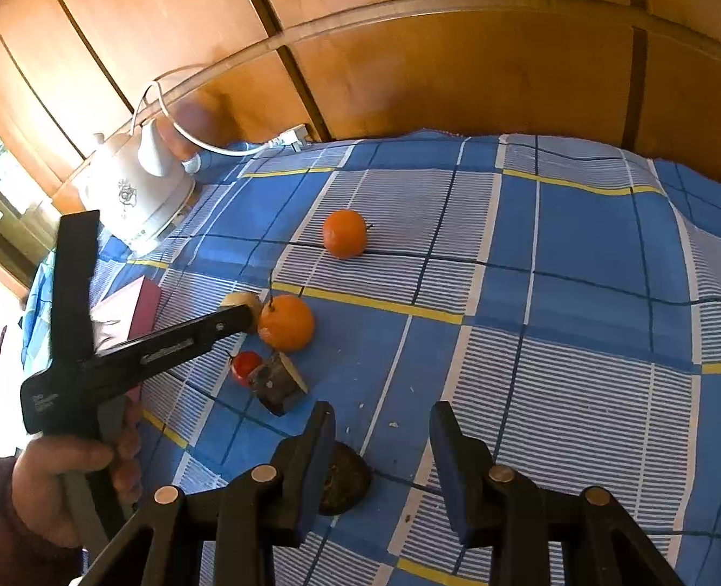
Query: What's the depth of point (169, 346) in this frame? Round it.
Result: 14 cm.
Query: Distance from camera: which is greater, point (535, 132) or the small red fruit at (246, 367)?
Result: Point (535, 132).
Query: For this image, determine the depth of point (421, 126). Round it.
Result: 35 cm.
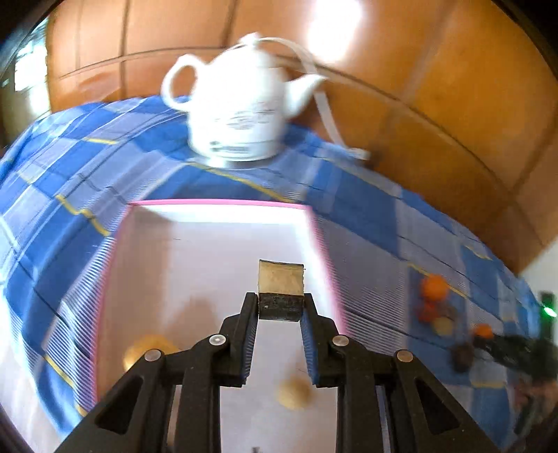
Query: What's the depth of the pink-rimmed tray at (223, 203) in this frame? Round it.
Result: 20 cm.
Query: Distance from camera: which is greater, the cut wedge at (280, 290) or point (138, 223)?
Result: Point (138, 223).
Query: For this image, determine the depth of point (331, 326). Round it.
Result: 9 cm.
